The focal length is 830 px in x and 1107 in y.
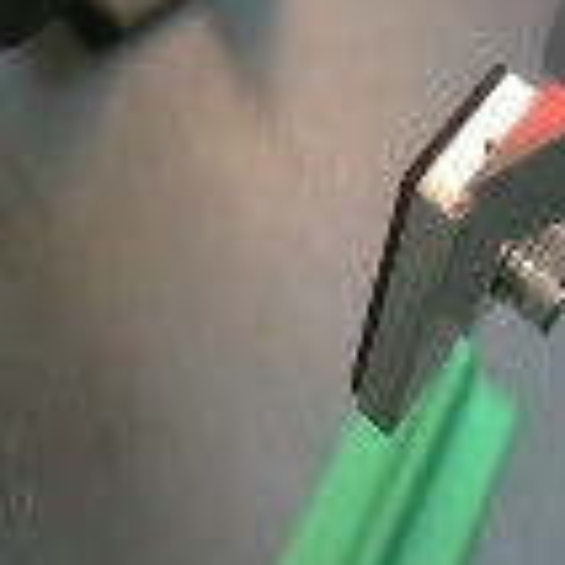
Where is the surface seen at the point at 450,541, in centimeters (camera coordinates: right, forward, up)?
(3.8, 19.6, -4.5)

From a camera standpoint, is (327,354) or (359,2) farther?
(359,2)

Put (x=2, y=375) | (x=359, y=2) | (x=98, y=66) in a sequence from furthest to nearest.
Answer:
(x=359, y=2)
(x=98, y=66)
(x=2, y=375)

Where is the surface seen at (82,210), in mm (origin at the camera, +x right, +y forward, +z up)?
(-63, 255, 17)

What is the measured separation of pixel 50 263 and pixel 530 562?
0.146m

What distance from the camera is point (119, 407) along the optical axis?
0.743 feet

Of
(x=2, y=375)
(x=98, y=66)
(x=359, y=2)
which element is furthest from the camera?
(x=359, y=2)

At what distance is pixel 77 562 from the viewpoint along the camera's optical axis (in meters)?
0.205

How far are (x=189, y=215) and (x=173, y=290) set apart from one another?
2.2cm

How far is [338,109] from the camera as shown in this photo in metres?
0.285

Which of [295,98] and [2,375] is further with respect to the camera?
[295,98]

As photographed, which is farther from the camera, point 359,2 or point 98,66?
point 359,2

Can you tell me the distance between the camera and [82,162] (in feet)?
0.865

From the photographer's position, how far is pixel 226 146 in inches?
10.74

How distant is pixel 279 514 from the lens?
21.8cm

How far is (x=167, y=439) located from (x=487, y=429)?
0.267 feet

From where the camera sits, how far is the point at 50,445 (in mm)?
219

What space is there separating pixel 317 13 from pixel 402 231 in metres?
0.197

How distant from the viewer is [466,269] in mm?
117

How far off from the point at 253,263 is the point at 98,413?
59 mm

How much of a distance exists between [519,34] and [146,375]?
0.167 metres

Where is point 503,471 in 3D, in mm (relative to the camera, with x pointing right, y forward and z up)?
(58, 232, -38)

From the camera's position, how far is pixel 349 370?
240 millimetres
